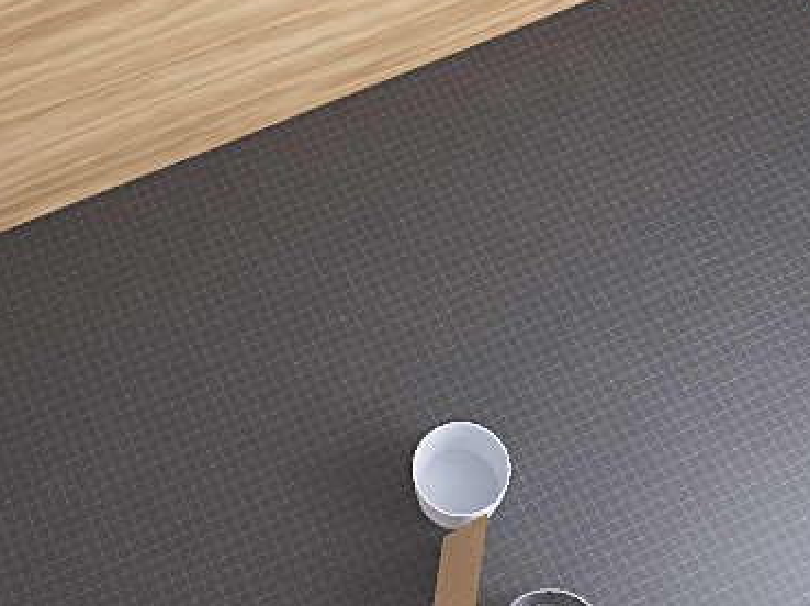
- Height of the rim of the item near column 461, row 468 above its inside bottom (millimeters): 77
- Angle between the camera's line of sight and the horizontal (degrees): 65
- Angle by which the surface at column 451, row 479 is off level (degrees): 0
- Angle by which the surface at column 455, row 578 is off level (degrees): 74
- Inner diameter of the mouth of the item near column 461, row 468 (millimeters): 97
